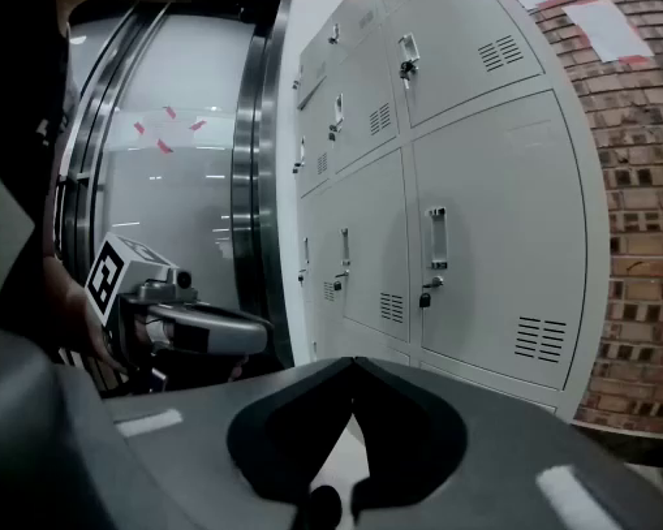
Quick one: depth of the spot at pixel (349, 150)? 51 centimeters
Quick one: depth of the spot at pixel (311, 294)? 80 centimeters
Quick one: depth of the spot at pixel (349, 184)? 52 centimeters
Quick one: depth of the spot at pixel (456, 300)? 29 centimeters
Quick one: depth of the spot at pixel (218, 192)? 90 centimeters
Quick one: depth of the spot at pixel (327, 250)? 65 centimeters
